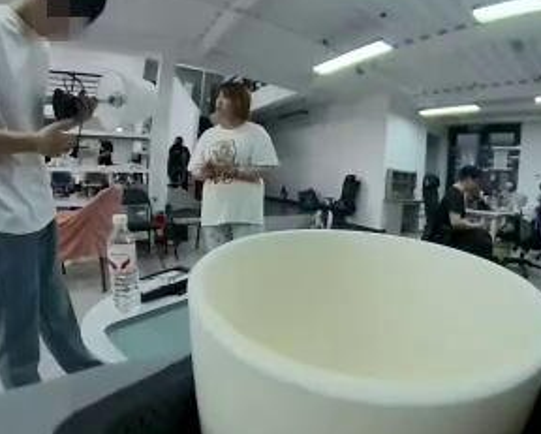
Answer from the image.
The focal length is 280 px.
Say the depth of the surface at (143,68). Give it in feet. 14.4
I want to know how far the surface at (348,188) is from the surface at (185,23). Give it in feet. 12.2
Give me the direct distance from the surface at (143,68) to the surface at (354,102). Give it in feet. 12.1
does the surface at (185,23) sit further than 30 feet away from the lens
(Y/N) N
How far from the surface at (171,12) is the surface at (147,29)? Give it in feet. 2.0
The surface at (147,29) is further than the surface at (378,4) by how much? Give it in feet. 3.5
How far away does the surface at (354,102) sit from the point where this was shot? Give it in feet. 16.3
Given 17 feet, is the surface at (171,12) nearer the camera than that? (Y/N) Y
